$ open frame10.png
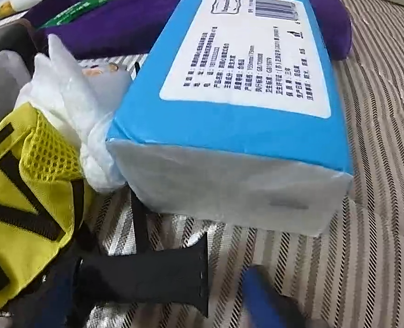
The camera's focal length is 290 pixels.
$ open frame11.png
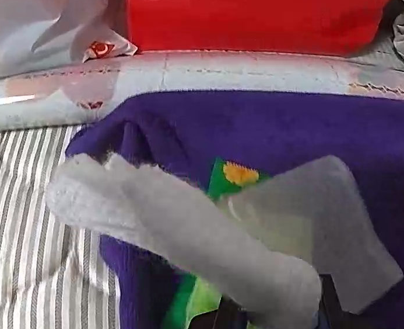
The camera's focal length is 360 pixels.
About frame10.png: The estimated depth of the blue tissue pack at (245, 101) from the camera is 3.9 in.
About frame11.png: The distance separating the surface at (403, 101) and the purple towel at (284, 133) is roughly 4.0 in.
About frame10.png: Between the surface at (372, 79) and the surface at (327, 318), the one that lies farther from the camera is the surface at (372, 79).
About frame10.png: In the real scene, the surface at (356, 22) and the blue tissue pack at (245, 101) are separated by 10.6 in, point to point.
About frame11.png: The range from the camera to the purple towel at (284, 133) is 9.3 in.
